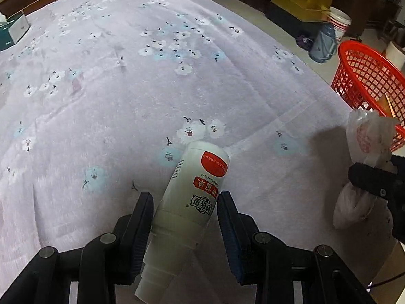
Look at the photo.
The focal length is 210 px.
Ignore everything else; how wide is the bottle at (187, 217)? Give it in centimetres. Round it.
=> 3 cm
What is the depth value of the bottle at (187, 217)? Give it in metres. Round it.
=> 0.10 m
